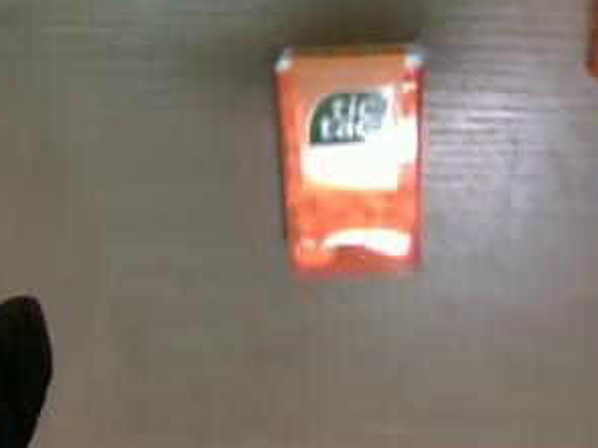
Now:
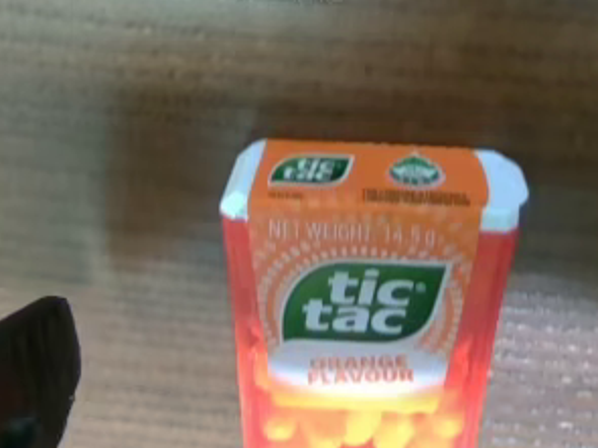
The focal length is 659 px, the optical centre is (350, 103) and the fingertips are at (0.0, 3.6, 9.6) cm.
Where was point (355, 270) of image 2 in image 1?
[345, 96]
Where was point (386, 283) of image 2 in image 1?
[361, 104]
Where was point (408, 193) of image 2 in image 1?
[367, 54]
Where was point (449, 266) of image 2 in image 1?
[391, 88]
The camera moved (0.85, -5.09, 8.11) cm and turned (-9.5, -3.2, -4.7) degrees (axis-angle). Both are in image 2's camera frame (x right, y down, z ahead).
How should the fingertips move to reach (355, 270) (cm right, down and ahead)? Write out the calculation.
Match in image 1: (345, 96)
Lens distortion: small
Corrected for the turn = (345, 96) rotated by (9.5, 3.2, 4.7) degrees = (387, -13)
Disparity in y = -13 − 270 = -283 px
Pixels from centre = -13 − 103 = -116 px
Depth = (focal length × move down − pixels from centre × move ahead) / disparity = (659 × (-5.09) − (-116) × 8.11) / (-283) = (-3354.31 − (-940.76)) / (-283) = -2413.55 / (-283) = 8.5 cm
Right of the camera = (x − centre x) × depth / focal length = (355 − 350) × 8.5 / 659 = 0.1 cm
Down from the camera = (y − centre y) × depth / focal length = (270 − 103) × 8.5 / 659 = 2.2 cm
Offset = (right, down, depth) − fingertips = (0.1, 2.2, 8.5) − (0.0, 3.6, 9.6) = (0.1, -1.4, -1.1) cm
Between the fingers? maybe
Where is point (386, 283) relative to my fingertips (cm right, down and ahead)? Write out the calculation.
Match in image 1: (361, 104)
Lens distortion: small
Corrected for the turn = (361, 104) rotated by (9.5, 3.2, 4.7) degrees = (403, -4)
Disparity in y = -4 − 283 = -287 px
Pixels from centre = -4 − 103 = -107 px
Depth = (focal length × move down − pixels from centre × move ahead) / disparity = (659 × (-5.09) − (-107) × 8.11) / (-287) = (-3354.31 − (-867.77)) / (-287) = -2486.54 / (-287) = 8.7 cm
Right of the camera = (x − centre x) × depth / focal length = (386 − 350) × 8.7 / 659 = 0.5 cm
Down from the camera = (y − centre y) × depth / focal length = (283 − 103) × 8.7 / 659 = 2.4 cm
Offset = (right, down, depth) − fingertips = (0.5, 2.4, 8.7) − (0.0, 3.6, 9.6) = (0.5, -1.2, -0.9) cm
Between the fingers? maybe
